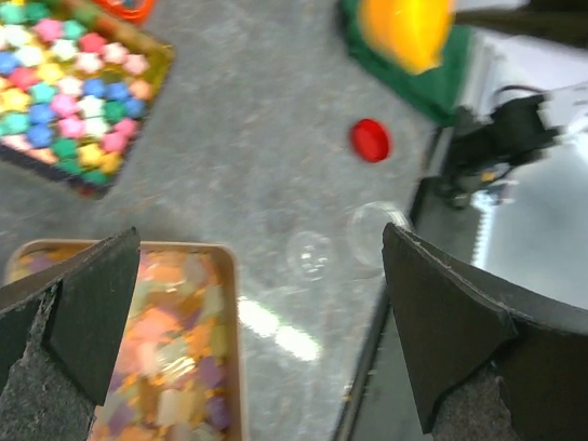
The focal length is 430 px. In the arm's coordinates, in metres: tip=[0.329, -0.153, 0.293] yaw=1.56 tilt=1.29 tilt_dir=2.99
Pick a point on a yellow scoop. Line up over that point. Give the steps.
Yellow scoop: at (406, 0)
Where the gripper would land: (132, 306)
Gap right in the picture ≈ 0.088 m
Gap up in the picture ≈ 0.142 m
Picture right, in the arm's axes = (cos(yaw), sin(yaw)) = (cos(1.56), sin(1.56)) = (0.011, 1.000)
Picture up, in the arm's axes = (-sin(yaw), cos(yaw)) = (-1.000, 0.011)
Move = gap right × picture right + gap up × picture up = 0.088 × (0.011, 1.000) + 0.142 × (-1.000, 0.011) = (-0.141, 0.090) m
Target = tip + move = (0.329, -0.153) + (-0.141, 0.090) = (0.188, -0.063) m
Length of the move = √((-0.141)² + 0.090²) = 0.167 m
Already lined up (within 0.02 m)? 0.167 ≥ 0.02, so no
